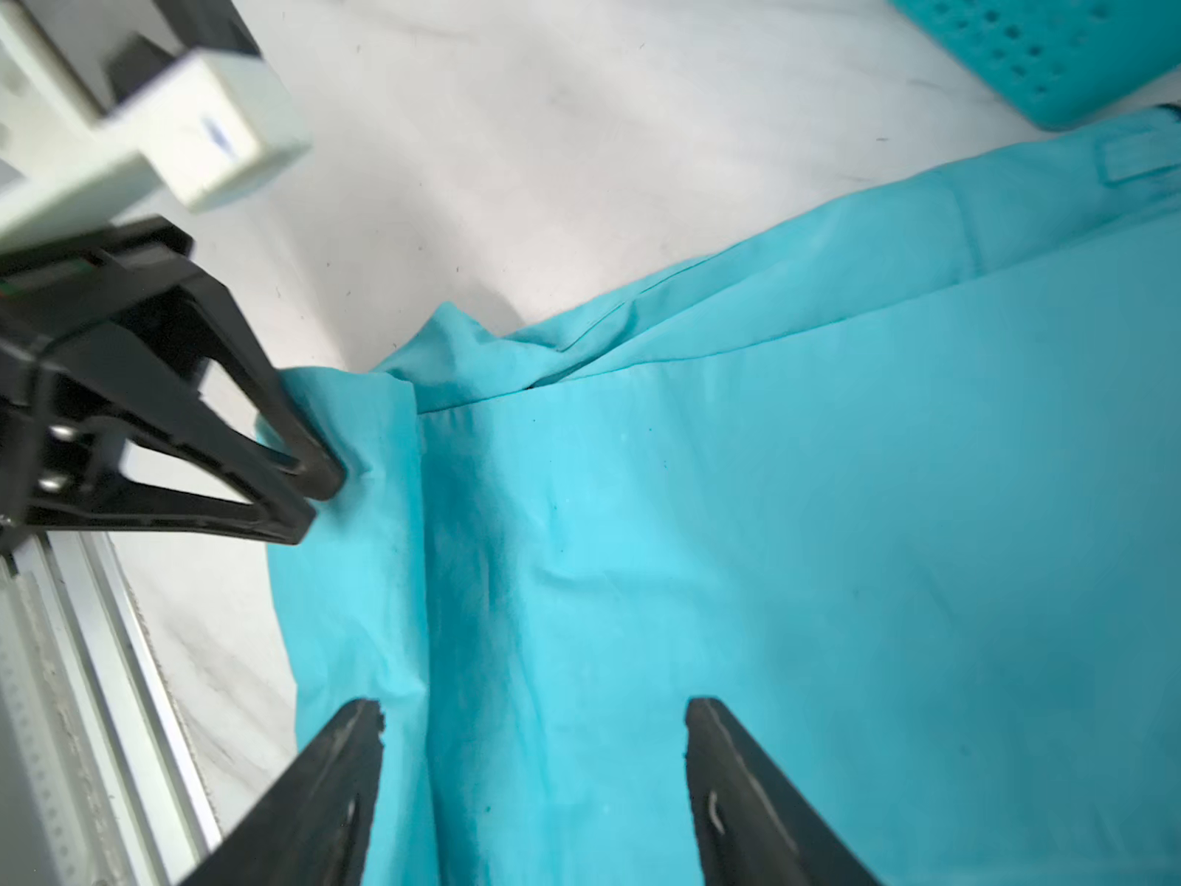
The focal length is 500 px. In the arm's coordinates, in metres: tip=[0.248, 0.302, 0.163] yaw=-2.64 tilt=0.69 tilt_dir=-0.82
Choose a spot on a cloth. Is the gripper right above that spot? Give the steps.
Cloth: at (858, 481)
Going straight down, the gripper lands at: (595, 632)
Gap right in the image ≈ 0.105 m
Gap up in the image ≈ 0.058 m
Image right, in the arm's axes = (cos(yaw), sin(yaw)) = (cos(-2.64), sin(-2.64)) = (-0.877, -0.481)
Image up, in the arm's axes = (-sin(yaw), cos(yaw)) = (0.481, -0.877)
Move = gap right × image right + gap up × image up = 0.105 × (-0.877, -0.481) + 0.058 × (0.481, -0.877) = (-0.064, -0.101) m
New position = tip + move = (0.248, 0.302) + (-0.064, -0.101) = (0.184, 0.201) m
Distance to move = √((-0.064)² + (-0.101)²) = 0.120 m
Lined up (within 0.02 m)? 0.120 ≥ 0.02, so no
